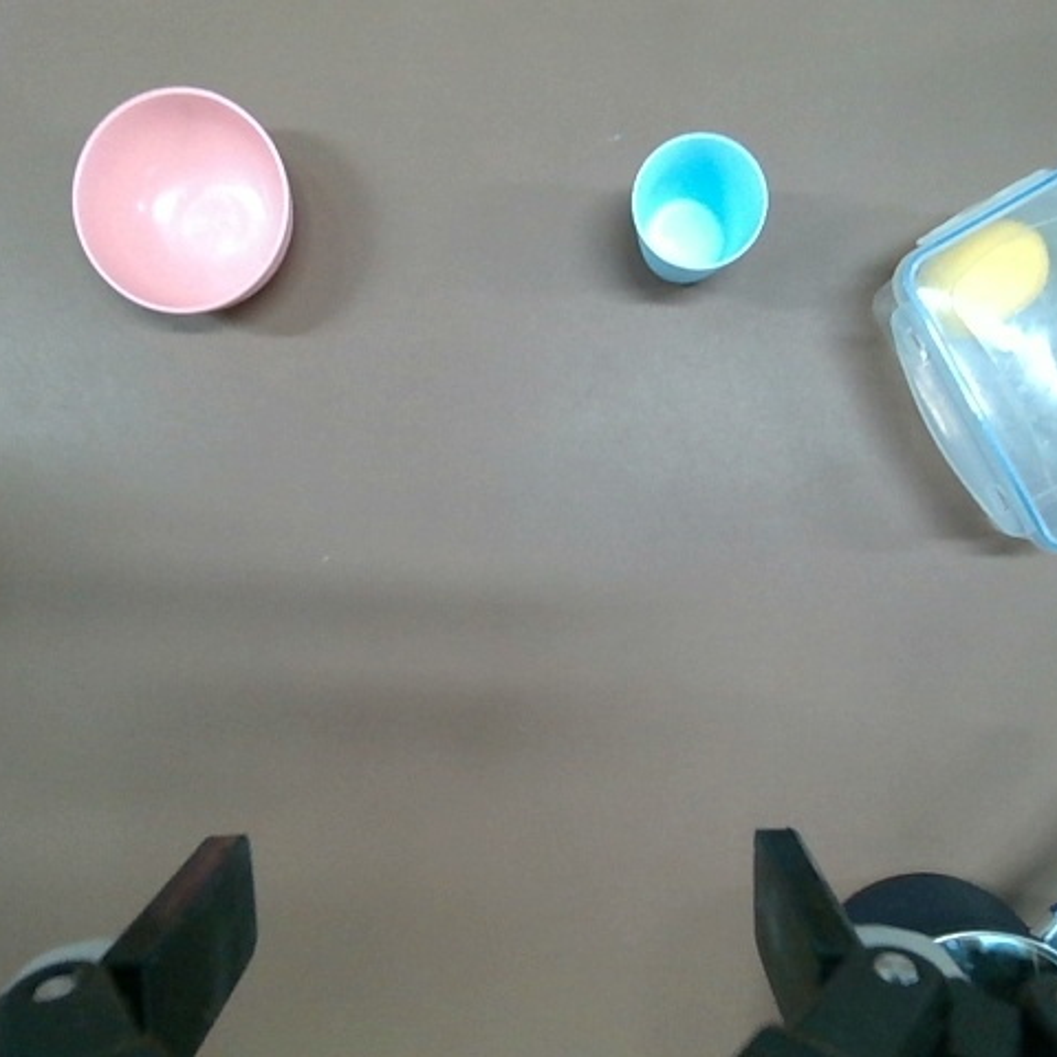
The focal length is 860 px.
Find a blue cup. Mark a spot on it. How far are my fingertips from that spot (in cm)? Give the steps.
Where the fingertips would meet: at (506, 842), depth ≈ 16.4 cm
Blue cup: at (701, 188), depth ≈ 53.7 cm
Ahead = object depth - fingertip depth = 53.7 - 16.4 = 37.3 cm
Right of the fingertips ≈ 9.8 cm
Down from the fingertips ≈ -27.7 cm
Straight-line distance = sqrt(ahead^2 + right^2 + down^2) = sqrt(37.3^2 + 9.8^2 + (-27.7)^2) = 47.5 cm
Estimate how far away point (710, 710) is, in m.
0.58
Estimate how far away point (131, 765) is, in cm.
59.8
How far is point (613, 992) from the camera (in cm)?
59.8
